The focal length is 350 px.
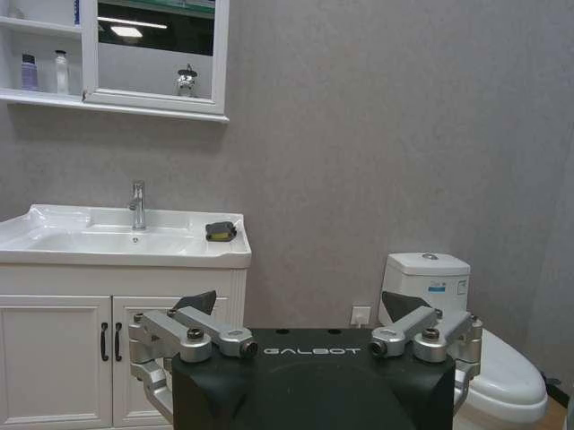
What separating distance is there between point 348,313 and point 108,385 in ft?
3.05

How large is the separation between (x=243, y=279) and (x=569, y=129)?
1.53m

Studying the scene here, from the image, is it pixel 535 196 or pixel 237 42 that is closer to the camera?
pixel 237 42

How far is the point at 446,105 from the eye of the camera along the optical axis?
4.515 ft

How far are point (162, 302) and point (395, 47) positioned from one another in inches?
46.98

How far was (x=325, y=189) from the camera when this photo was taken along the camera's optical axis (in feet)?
4.51

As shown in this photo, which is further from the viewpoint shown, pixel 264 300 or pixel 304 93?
pixel 264 300

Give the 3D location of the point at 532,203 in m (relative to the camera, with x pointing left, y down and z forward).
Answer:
(-1.091, -0.060, 1.519)

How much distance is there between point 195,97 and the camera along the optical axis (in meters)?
1.19

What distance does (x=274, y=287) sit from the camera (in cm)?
142.5

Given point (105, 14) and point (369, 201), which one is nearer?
point (105, 14)

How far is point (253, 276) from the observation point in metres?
1.40

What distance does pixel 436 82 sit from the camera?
135.3 centimetres

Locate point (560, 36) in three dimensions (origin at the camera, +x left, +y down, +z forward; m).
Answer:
(-1.110, -0.728, 1.395)

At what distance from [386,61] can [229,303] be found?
1039mm

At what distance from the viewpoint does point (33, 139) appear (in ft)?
3.90

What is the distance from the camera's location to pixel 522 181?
1492 millimetres

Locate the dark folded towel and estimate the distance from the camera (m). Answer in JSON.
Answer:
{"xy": [221, 232], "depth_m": 1.193}
